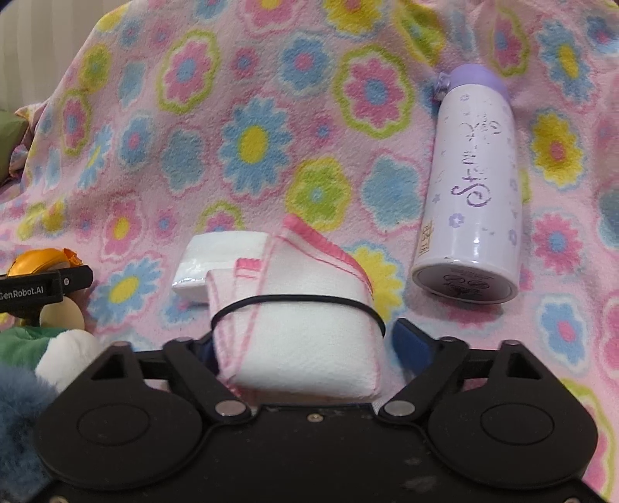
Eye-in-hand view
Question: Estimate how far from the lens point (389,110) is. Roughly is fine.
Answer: 20 cm.

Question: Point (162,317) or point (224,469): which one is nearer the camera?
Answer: Point (224,469).

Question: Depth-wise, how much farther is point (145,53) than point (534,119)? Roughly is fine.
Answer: 3 cm.

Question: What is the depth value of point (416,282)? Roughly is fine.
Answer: 16 cm.

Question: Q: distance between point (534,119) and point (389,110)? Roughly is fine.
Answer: 13 cm.

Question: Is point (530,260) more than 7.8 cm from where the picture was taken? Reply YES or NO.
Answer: YES.

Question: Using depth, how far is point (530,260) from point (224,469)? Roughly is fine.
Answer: 21 cm.

